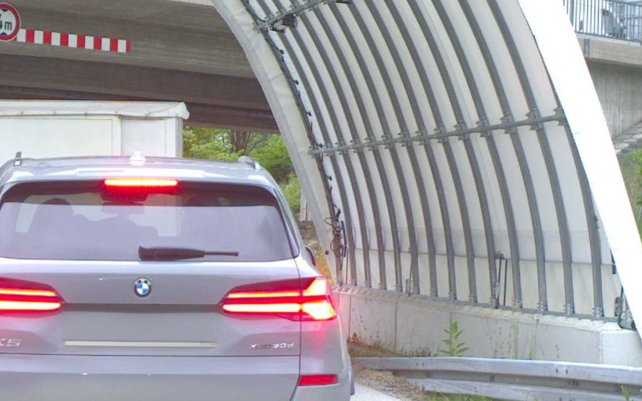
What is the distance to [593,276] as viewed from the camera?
18760 mm

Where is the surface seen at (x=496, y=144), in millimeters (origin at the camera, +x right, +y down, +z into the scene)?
(1755, -551, 20386)

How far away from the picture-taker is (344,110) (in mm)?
25790

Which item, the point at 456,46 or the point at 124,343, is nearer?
the point at 124,343

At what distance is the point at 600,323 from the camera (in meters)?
17.7

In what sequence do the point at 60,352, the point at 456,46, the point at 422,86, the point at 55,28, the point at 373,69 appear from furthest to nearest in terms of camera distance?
the point at 55,28 → the point at 373,69 → the point at 422,86 → the point at 456,46 → the point at 60,352

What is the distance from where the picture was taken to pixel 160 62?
4222 cm

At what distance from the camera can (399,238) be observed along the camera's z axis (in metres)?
24.7

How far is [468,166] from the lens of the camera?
2140cm

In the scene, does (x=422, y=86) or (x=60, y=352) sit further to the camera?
(x=422, y=86)

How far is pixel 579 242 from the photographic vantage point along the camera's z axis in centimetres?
1878

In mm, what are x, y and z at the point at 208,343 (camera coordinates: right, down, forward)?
(-473, 600, 8555)

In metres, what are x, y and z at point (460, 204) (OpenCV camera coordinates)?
(1.50, 0.04, 21.91)

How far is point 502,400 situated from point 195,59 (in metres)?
26.3

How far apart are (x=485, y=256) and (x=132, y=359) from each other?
13034 millimetres

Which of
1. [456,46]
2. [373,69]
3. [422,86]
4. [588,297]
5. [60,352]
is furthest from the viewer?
[373,69]

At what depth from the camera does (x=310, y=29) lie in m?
25.3

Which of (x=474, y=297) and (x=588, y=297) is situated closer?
(x=588, y=297)

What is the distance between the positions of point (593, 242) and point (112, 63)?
2951 cm

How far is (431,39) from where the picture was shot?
21.1 metres

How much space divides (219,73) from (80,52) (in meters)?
8.79

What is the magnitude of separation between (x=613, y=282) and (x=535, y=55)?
2.15 meters

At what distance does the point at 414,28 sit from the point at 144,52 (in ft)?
65.7
